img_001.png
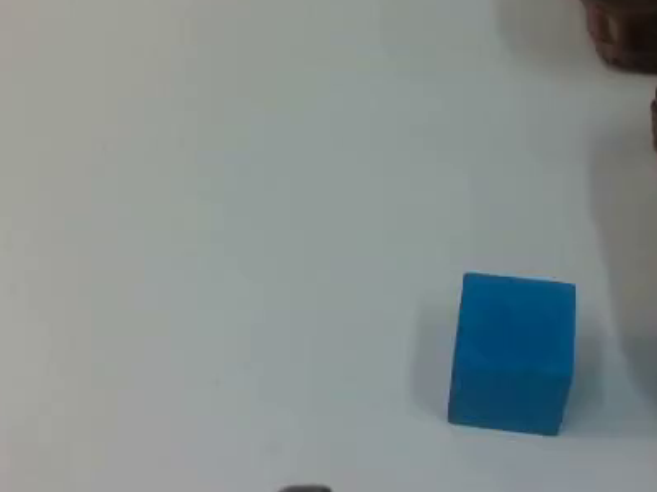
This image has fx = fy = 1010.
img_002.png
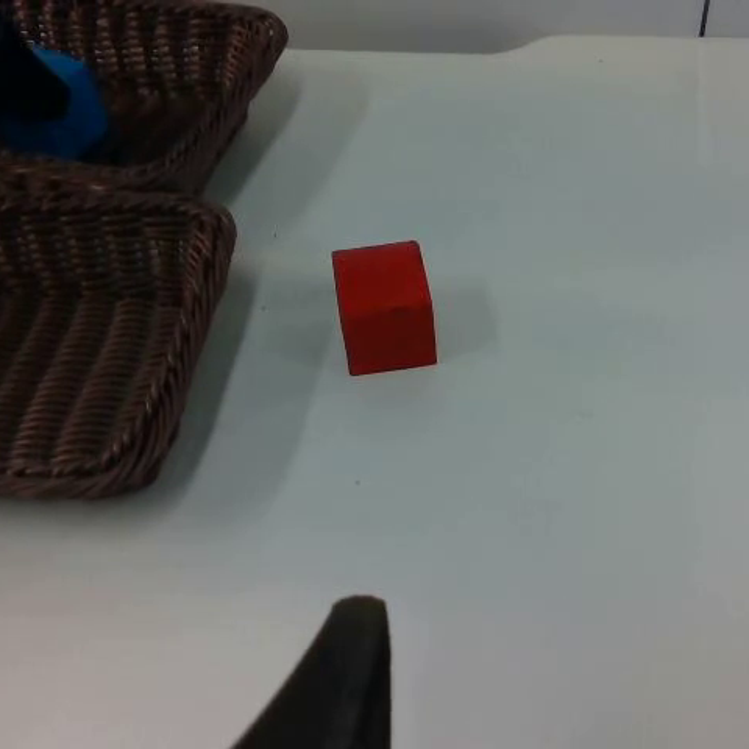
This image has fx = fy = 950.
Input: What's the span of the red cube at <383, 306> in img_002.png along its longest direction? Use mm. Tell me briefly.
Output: I'd say 66 mm.
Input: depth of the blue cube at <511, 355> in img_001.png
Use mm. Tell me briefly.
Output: 419 mm.
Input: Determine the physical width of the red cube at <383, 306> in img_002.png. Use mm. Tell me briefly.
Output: I'd put it at 46 mm.
